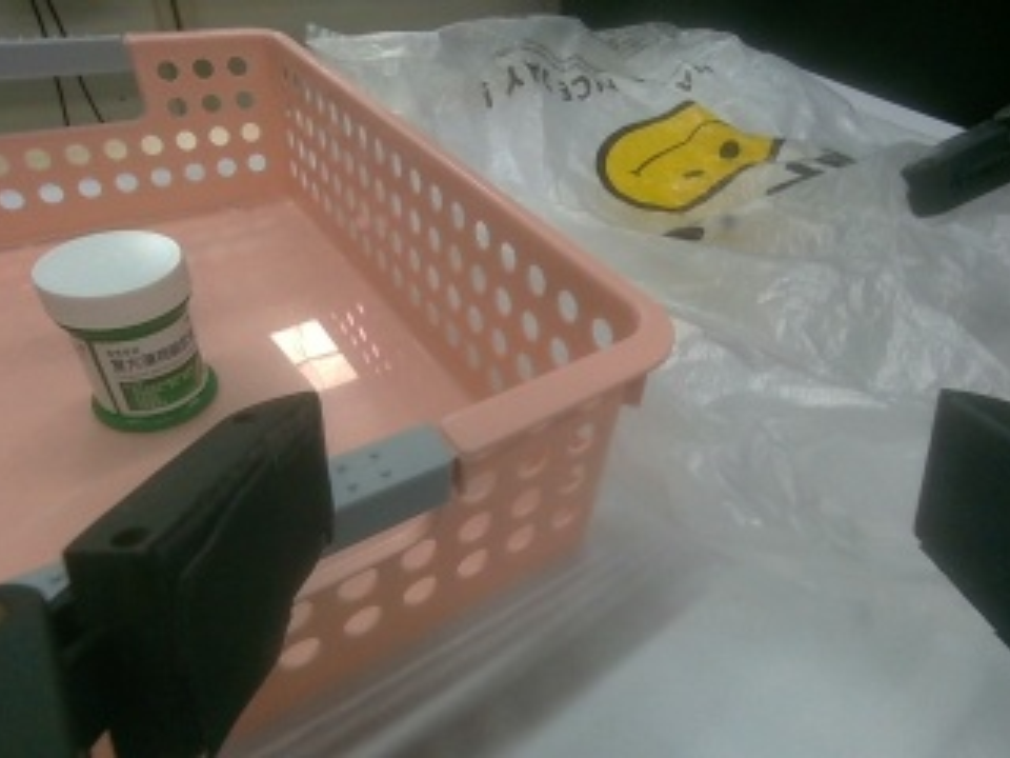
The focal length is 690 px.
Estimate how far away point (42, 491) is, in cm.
21.0
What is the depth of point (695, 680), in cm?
18.4
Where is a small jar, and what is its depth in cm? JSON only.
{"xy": [112, 276], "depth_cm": 20.2}
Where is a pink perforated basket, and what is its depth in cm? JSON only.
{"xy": [389, 292], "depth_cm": 28.9}
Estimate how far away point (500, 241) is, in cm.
20.9
